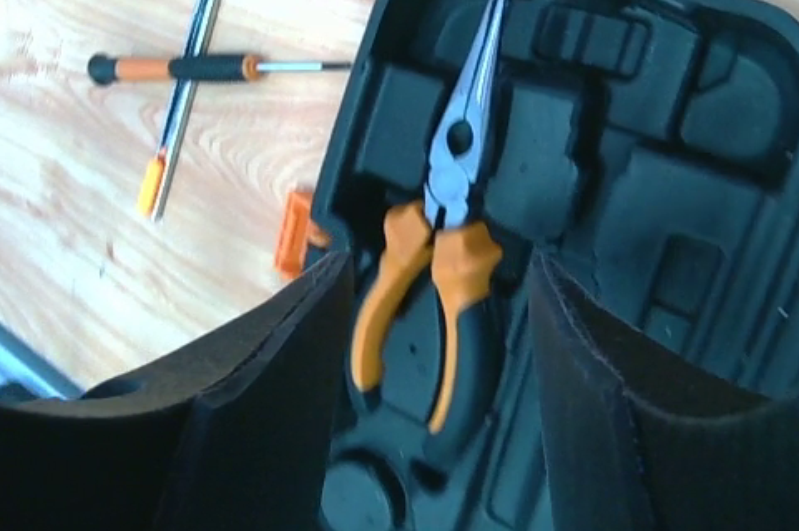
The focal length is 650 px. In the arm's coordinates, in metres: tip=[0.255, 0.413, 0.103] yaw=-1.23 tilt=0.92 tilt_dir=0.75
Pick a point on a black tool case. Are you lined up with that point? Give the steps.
Black tool case: pixel (668, 155)
Where the gripper would land if it went straight down: (535, 242)
Gap right in the picture ≈ 0.039 m
Gap up in the picture ≈ 0.027 m
Picture right, in the arm's axes = (cos(yaw), sin(yaw)) = (cos(-1.23), sin(-1.23)) = (0.334, -0.942)
Picture up, in the arm's axes = (-sin(yaw), cos(yaw)) = (0.942, 0.334)
Move = gap right · picture right + gap up · picture up = 0.039 · (0.334, -0.942) + 0.027 · (0.942, 0.334) = (0.038, -0.028) m
New position = tip + move = (0.255, 0.413) + (0.038, -0.028) = (0.293, 0.385) m
Length of the move = √(0.038² + (-0.028)²) = 0.047 m
Lined up (within 0.02 m)? 0.047 ≥ 0.02, so no
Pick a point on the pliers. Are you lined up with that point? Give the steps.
Pliers: pixel (462, 254)
Where the gripper would land if it went straight down: (535, 242)
Gap right in the picture ≈ -0.021 m
Gap up in the picture ≈ -0.004 m
Picture right, in the arm's axes = (cos(yaw), sin(yaw)) = (cos(-1.23), sin(-1.23)) = (0.334, -0.942)
Picture up, in the arm's axes = (-sin(yaw), cos(yaw)) = (0.942, 0.334)
Move = gap right · picture right + gap up · picture up = -0.021 · (0.334, -0.942) + (-0.004) · (0.942, 0.334) = (-0.011, 0.018) m
New position = tip + move = (0.255, 0.413) + (-0.011, 0.018) = (0.244, 0.431) m
Length of the move = √((-0.011)² + 0.018²) = 0.021 m
Lined up (within 0.02 m)? 0.021 ≥ 0.02, so no
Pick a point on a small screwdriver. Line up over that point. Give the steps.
Small screwdriver: pixel (108, 68)
Where the gripper would land if it went straight down: (535, 242)
Gap right in the picture ≈ -0.218 m
Gap up in the picture ≈ 0.068 m
Picture right, in the arm's axes = (cos(yaw), sin(yaw)) = (cos(-1.23), sin(-1.23)) = (0.334, -0.942)
Picture up, in the arm's axes = (-sin(yaw), cos(yaw)) = (0.942, 0.334)
Move = gap right · picture right + gap up · picture up = -0.218 · (0.334, -0.942) + 0.068 · (0.942, 0.334) = (-0.009, 0.228) m
New position = tip + move = (0.255, 0.413) + (-0.009, 0.228) = (0.246, 0.641) m
Length of the move = √((-0.009)² + 0.228²) = 0.228 m
Lined up before the move (within 0.02 m)? 0.228 ≥ 0.02, so no
